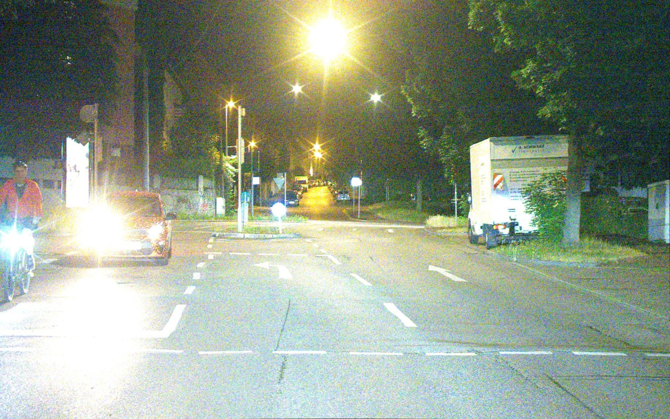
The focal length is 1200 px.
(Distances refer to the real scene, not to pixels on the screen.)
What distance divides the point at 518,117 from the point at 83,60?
19.0m

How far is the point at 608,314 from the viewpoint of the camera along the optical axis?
15.8m

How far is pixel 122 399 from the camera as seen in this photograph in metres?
8.87

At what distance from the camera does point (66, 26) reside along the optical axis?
50014 millimetres

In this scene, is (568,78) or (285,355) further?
(568,78)

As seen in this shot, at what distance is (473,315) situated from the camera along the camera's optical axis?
1550cm

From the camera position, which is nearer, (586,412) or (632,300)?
(586,412)

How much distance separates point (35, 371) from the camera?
10273 mm

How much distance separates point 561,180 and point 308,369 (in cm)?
2202

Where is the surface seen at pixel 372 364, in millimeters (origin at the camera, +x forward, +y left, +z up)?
(10883, -362, -1438)

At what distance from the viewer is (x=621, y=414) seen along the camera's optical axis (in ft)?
27.9

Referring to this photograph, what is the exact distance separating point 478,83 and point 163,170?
3238cm

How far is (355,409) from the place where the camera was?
8.53m

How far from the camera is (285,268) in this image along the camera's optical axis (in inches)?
938

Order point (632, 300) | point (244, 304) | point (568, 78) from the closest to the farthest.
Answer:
1. point (244, 304)
2. point (632, 300)
3. point (568, 78)

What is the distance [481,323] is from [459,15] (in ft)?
109

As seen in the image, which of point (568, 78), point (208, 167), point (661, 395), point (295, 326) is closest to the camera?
point (661, 395)

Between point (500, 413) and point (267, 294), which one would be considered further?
point (267, 294)

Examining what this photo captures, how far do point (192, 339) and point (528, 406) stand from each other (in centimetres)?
486

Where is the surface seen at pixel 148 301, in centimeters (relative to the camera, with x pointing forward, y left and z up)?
(1681, 259, -134)

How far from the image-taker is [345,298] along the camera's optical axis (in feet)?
57.7

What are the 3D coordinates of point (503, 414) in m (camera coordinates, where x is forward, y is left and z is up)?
(8.42, -1.20, -1.46)

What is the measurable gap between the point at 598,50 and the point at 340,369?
56.7 ft
